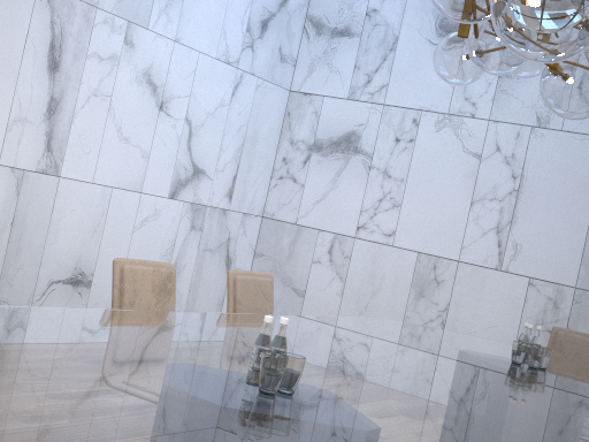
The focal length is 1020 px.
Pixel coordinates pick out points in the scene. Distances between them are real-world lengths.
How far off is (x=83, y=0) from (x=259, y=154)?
2932mm

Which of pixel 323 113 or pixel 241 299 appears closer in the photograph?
pixel 241 299

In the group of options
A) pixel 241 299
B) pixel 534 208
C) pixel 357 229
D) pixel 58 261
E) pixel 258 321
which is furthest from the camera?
pixel 357 229

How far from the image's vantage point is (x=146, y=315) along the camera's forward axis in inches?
160

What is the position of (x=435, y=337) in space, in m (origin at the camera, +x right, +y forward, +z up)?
(0.80, 5.93, -0.67)

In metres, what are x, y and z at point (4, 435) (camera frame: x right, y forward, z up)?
(-0.55, 1.92, -0.41)

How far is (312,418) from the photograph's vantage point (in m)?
2.78

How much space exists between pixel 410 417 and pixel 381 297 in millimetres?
6123

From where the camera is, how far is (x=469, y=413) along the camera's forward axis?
3478 mm

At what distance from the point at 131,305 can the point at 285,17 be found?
216 inches

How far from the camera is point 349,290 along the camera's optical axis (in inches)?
370

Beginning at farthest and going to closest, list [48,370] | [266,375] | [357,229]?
[357,229], [266,375], [48,370]

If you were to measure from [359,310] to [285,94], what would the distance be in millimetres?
2186

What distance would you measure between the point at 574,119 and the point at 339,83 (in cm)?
556

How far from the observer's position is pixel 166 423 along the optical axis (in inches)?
91.8

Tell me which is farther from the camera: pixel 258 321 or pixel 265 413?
pixel 258 321

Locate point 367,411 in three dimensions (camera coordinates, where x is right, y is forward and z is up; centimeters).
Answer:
(21, 308, -57)

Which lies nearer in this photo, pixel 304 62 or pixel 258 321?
pixel 258 321

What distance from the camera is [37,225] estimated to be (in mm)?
7134

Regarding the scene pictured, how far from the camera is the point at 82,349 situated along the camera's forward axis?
9.87 ft

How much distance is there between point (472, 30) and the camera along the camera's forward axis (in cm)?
440

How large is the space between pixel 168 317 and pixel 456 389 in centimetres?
118

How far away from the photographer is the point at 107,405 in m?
2.37
